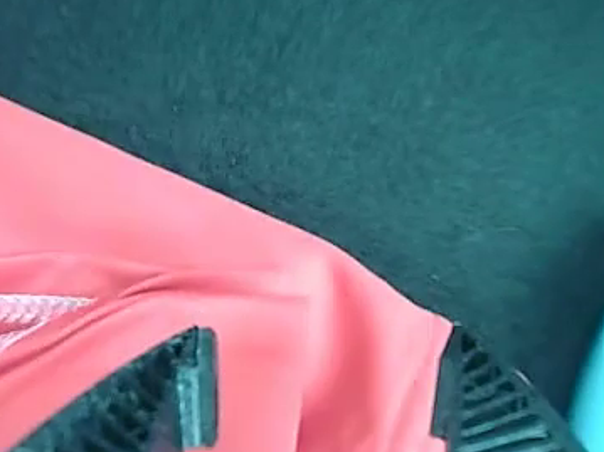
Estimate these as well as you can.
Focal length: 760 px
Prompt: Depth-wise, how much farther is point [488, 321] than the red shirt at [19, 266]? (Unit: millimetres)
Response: roughly 33 mm

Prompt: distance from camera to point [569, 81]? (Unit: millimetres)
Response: roughly 205 mm

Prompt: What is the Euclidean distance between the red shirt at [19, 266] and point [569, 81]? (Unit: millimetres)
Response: roughly 146 mm

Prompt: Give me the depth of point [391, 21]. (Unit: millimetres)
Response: roughly 195 mm

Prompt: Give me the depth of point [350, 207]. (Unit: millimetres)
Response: roughly 198 mm

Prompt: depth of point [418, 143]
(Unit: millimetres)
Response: roughly 199 mm

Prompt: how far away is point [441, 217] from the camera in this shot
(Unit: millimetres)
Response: roughly 202 mm

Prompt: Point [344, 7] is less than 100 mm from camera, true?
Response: no

